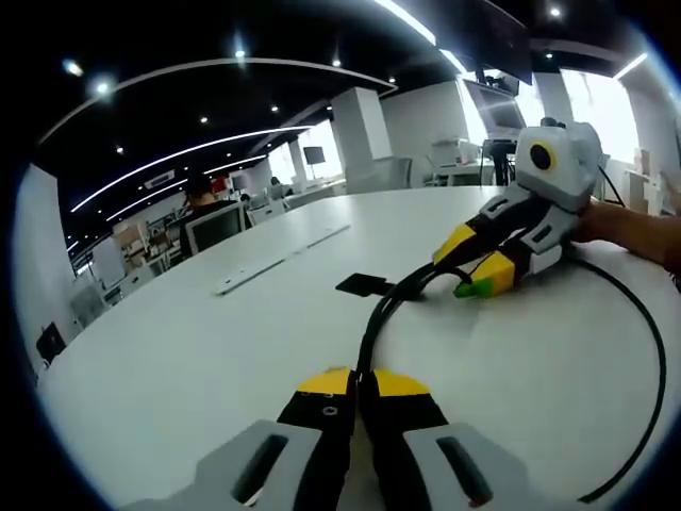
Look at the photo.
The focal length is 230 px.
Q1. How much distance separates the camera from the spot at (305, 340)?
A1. 168 mm

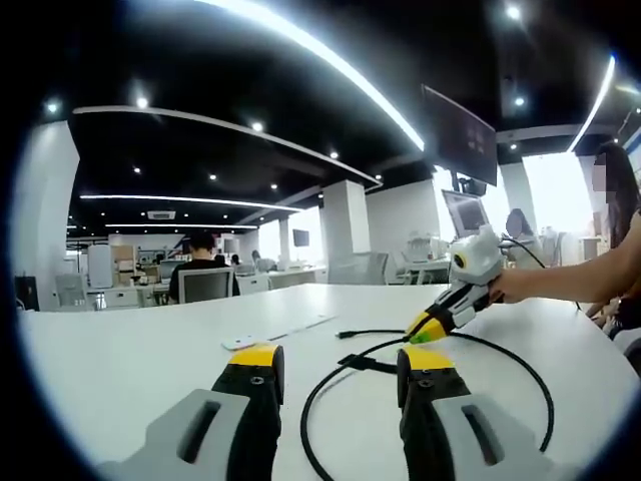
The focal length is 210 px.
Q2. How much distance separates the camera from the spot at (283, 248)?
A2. 6082 mm

